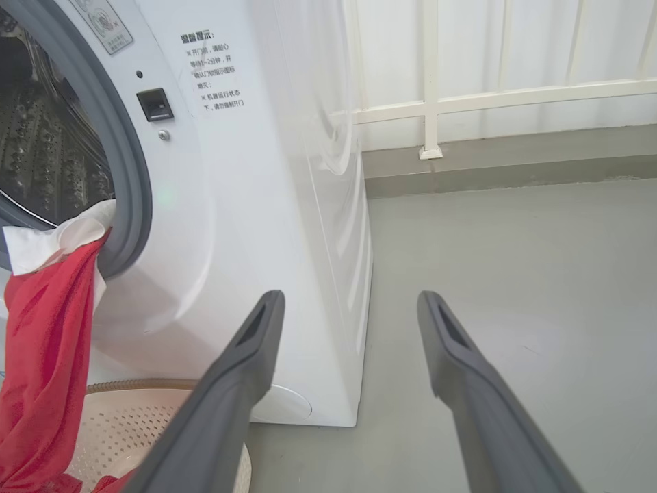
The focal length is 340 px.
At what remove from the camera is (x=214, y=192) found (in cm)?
28.1

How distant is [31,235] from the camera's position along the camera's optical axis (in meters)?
0.346

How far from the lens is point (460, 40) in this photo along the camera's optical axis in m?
1.031

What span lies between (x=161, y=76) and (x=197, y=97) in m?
0.041

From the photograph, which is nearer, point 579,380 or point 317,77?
point 317,77

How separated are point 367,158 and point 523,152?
50.0cm

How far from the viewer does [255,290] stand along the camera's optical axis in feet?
1.086

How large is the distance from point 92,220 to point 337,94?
33.2 centimetres

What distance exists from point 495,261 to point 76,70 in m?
0.764

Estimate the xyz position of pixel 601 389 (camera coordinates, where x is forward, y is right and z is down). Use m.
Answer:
(0.461, 0.404, 0.211)

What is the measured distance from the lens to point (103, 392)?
1.518ft

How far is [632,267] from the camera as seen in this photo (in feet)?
2.140

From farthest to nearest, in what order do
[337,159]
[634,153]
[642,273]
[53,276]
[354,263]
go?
[634,153], [642,273], [354,263], [337,159], [53,276]

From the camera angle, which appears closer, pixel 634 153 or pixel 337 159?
pixel 337 159

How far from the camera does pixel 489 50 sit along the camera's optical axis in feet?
3.382

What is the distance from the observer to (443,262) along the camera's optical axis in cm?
77.7

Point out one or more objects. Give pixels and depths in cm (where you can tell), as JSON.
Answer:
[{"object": "steel drum", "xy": [5, 123], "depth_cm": 55.9}, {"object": "white railing", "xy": [517, 95], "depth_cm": 101.2}, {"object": "grey rubber ring", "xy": [132, 185]}]

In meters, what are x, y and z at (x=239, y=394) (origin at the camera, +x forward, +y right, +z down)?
(0.071, -0.020, 0.032)
